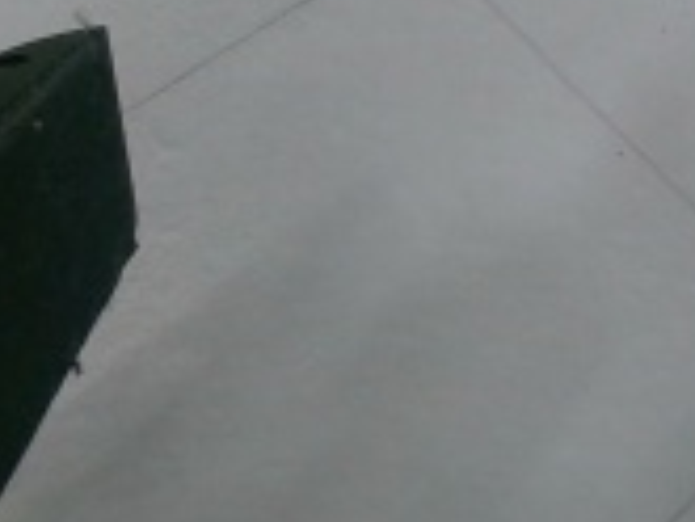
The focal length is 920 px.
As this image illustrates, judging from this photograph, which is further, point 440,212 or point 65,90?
point 440,212

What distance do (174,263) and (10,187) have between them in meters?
0.055

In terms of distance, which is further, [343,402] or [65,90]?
[343,402]

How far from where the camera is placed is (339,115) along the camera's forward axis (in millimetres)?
139

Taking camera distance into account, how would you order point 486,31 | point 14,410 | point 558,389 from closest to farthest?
point 14,410 < point 558,389 < point 486,31

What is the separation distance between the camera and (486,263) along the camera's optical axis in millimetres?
129

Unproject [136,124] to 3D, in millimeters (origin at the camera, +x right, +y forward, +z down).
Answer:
(-31, 141, -21)

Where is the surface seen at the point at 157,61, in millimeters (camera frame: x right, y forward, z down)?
(-29, 144, -31)

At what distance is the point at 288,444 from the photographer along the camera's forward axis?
12.2 cm

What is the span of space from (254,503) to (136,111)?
6.1cm

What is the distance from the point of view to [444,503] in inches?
4.58

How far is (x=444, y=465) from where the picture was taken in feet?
0.387

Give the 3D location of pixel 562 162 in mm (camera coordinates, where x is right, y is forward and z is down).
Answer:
(32, 135, -15)

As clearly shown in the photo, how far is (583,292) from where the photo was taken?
127 mm

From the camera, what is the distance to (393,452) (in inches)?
4.71

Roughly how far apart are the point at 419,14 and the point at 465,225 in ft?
0.124

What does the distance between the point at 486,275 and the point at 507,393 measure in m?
0.017

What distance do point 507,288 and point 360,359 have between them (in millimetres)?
23

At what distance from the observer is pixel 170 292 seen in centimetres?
13.1

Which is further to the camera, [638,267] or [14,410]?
[638,267]

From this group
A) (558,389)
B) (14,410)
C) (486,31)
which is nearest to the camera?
(14,410)

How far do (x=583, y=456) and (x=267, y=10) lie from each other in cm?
8.4

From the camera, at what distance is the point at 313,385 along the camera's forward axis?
4.90 inches
